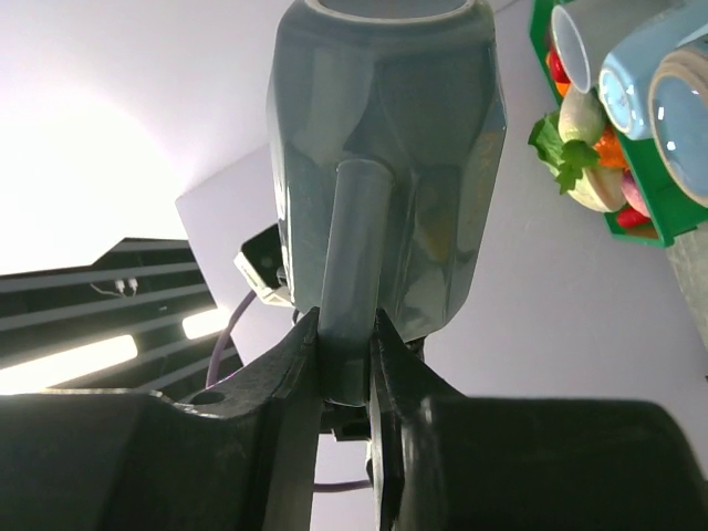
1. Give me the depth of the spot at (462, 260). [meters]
0.154 m from the camera.
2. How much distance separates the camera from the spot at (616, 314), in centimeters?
It's roughly 75.2 cm from the lens.
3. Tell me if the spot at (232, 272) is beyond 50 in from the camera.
No
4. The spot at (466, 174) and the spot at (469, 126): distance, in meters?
Roughly 0.014 m in a straight line.
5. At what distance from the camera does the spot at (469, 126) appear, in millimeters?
The camera is 122 mm from the spot at (469, 126).
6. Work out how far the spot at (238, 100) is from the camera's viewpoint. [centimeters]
The spot at (238, 100) sits about 75.8 cm away.
